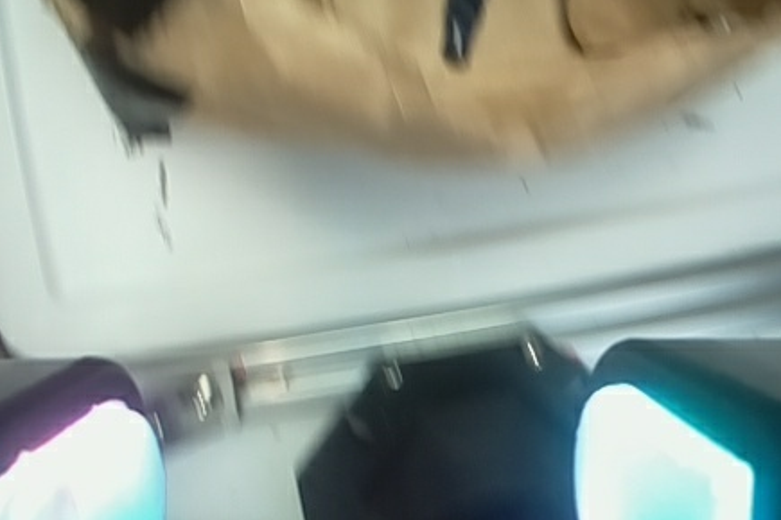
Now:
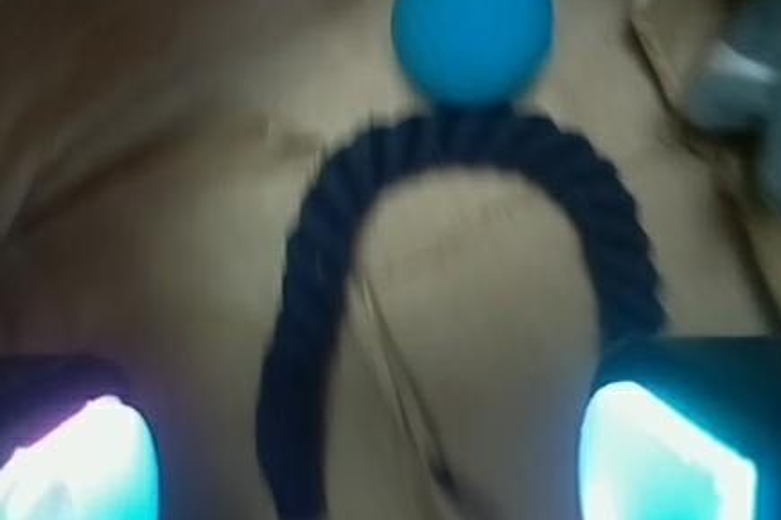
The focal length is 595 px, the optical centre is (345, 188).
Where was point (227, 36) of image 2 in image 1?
out of view
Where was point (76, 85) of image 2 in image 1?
out of view
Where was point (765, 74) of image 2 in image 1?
out of view
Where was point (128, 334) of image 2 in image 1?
out of view
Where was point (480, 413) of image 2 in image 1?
out of view
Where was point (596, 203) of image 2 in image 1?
out of view
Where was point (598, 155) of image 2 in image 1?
out of view
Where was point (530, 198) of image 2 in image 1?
out of view
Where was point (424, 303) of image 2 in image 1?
out of view
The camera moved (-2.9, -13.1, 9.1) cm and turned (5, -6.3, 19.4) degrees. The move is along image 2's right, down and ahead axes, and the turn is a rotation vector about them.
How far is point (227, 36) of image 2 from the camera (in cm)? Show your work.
Same point in image 1: out of view, so can't triangulate
Depth: about 16.6 cm
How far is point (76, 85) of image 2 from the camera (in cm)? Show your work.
Same point in image 1: out of view, so can't triangulate
Depth: about 15.0 cm
